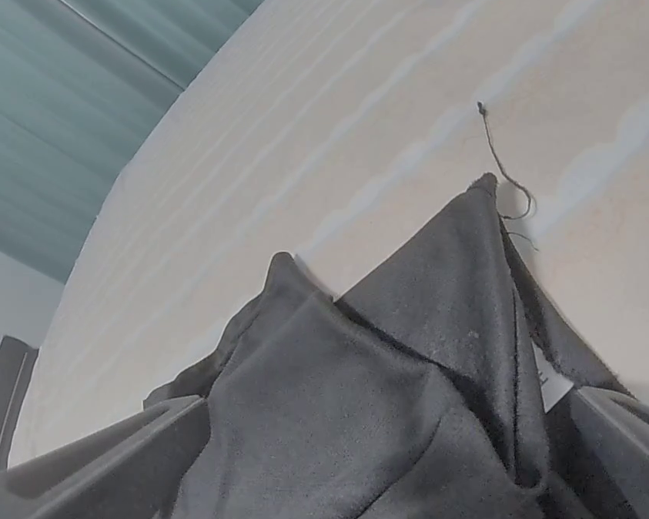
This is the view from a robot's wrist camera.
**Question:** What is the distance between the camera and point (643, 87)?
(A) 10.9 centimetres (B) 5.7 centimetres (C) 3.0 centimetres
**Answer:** A

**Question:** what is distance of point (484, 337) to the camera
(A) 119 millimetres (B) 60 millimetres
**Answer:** A

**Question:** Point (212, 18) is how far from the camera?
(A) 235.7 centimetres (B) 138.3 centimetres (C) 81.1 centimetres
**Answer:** B

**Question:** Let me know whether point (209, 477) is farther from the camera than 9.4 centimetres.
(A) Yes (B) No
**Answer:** A

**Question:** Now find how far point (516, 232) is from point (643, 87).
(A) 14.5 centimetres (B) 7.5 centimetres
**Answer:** B

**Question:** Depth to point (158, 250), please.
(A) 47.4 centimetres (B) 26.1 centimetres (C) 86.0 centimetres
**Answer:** A

